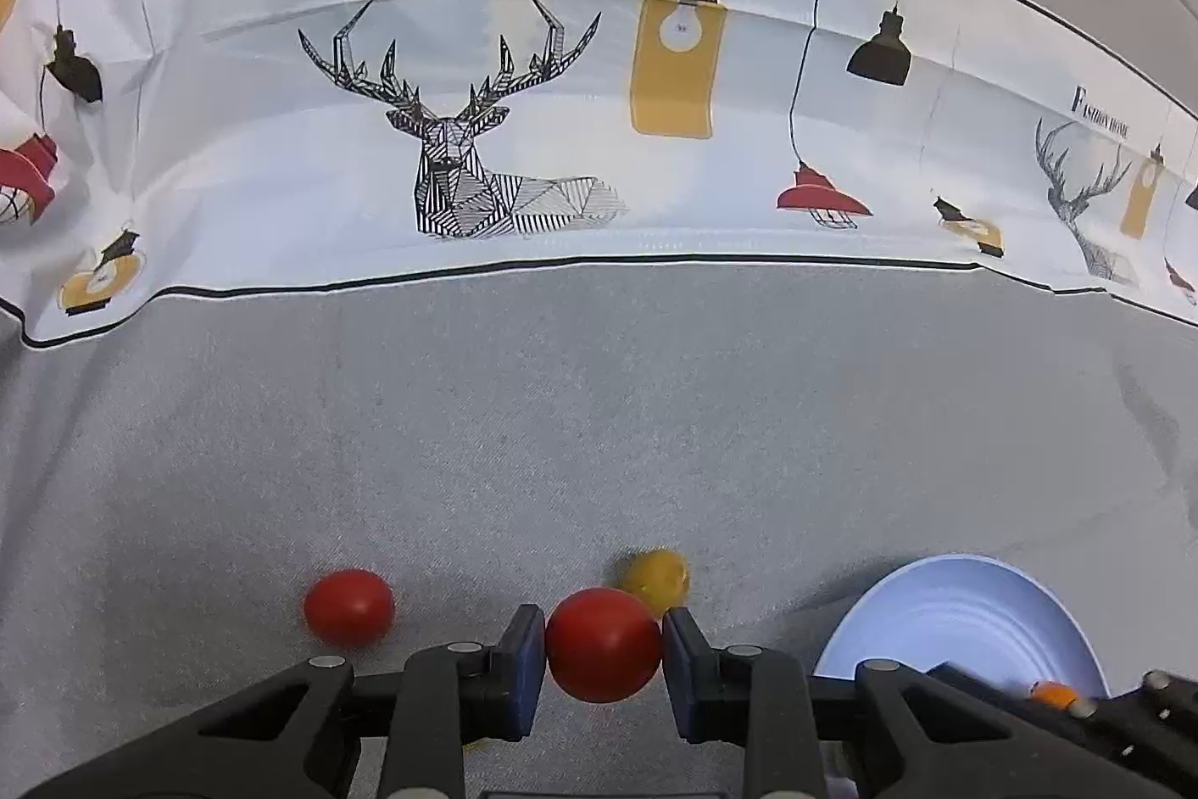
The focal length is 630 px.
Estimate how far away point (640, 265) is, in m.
0.343
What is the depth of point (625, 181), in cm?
37.7
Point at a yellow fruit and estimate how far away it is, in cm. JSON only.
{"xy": [655, 578], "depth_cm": 24.3}
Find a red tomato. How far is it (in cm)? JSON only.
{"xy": [603, 644], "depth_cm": 13.8}
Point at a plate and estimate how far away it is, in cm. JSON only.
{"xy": [964, 622], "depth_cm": 26.7}
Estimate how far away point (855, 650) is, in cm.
24.6
